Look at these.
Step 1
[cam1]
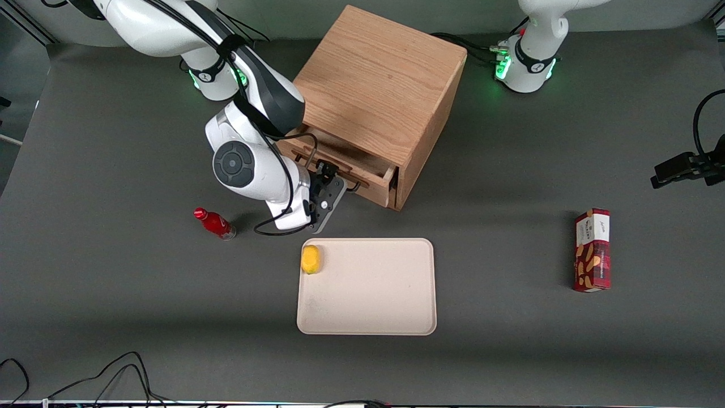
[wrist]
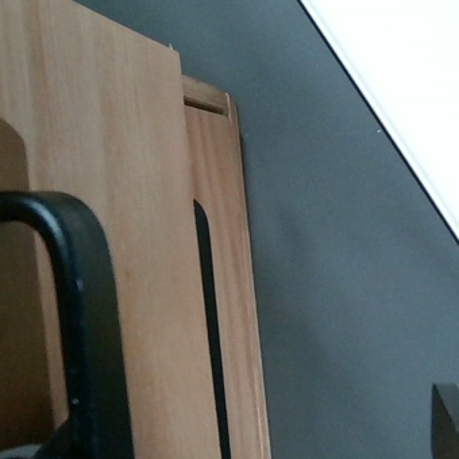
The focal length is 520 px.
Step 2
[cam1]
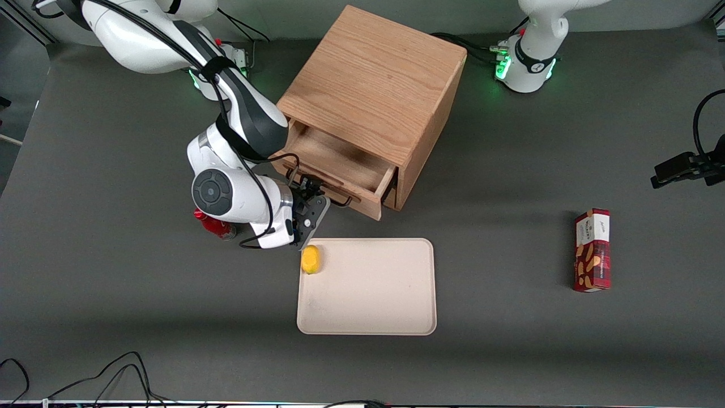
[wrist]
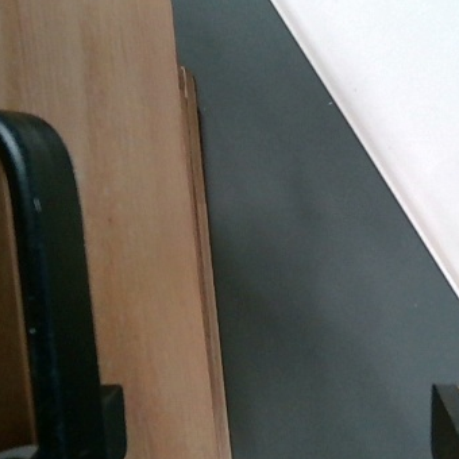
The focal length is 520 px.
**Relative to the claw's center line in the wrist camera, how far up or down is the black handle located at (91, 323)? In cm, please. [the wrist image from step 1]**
That's 3.5 centimetres up, gripper frame.

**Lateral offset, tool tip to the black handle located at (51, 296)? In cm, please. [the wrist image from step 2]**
Maybe 4.0 centimetres left.

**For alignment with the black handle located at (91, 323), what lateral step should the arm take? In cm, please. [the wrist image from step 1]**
Close to 3.7 centimetres left.

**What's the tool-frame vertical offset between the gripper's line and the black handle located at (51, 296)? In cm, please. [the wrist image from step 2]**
It's 4.4 centimetres up.

